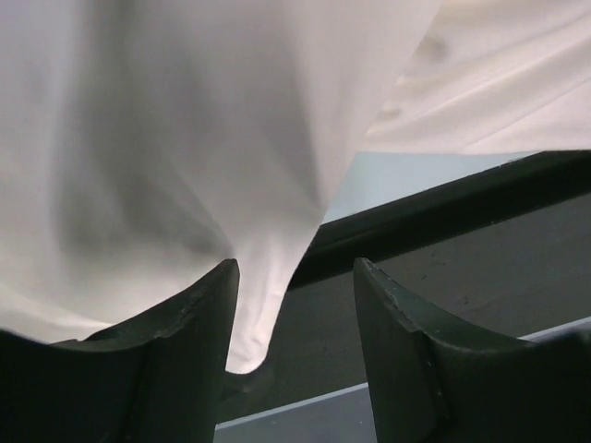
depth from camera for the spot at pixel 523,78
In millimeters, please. About 145 mm
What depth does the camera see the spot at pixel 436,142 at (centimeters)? About 15.8 cm
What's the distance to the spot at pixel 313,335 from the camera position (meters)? About 0.227 m
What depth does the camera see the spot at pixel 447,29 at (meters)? About 0.130 m
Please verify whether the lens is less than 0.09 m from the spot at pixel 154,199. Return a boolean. False
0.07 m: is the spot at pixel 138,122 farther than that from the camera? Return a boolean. True
